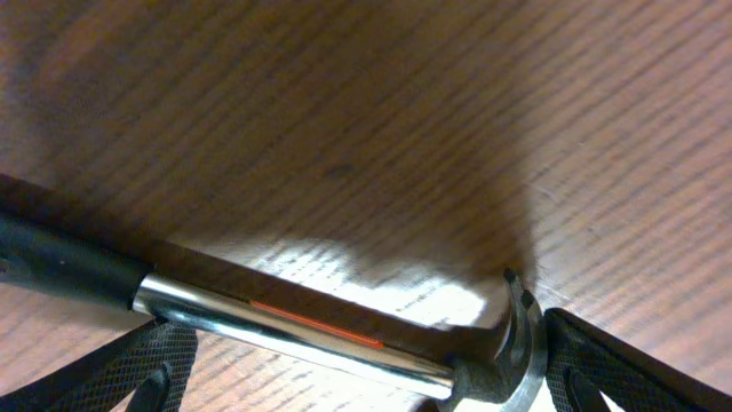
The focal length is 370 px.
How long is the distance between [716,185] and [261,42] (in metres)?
0.114

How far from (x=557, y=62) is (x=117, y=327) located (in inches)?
4.93

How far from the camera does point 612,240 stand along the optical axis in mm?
96

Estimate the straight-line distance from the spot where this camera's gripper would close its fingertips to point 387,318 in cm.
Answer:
0.9

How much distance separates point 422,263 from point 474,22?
0.056 meters

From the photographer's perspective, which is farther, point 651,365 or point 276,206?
point 276,206

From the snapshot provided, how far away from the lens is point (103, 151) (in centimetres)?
8.1

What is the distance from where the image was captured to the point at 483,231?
9.3cm

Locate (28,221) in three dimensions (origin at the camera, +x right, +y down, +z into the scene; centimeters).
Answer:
(-7.4, 0.4, 8.2)

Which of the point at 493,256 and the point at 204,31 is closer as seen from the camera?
the point at 204,31

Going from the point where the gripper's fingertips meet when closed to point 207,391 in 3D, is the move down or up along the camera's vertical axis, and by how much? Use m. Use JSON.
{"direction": "down", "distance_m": 0.019}

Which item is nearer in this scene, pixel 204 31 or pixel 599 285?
pixel 204 31

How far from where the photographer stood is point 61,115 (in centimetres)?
7.8

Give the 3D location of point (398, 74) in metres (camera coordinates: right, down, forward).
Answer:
(0.008, -0.028, 0.079)

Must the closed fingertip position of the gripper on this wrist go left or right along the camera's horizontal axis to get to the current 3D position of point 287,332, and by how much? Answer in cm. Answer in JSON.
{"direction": "left", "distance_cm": 1.8}

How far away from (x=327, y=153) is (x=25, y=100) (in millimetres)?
63

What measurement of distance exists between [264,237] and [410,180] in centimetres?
3.8

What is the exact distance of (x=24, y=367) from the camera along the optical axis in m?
0.100

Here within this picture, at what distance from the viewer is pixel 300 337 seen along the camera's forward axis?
90mm

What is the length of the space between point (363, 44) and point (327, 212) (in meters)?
0.038

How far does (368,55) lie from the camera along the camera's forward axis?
0.077m

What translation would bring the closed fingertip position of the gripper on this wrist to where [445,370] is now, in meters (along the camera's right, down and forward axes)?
(0.022, 0.010, 0.004)

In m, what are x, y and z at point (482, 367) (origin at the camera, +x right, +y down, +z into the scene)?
(0.033, 0.045, 0.101)

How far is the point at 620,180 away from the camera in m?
0.090

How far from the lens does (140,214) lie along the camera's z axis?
0.284 ft
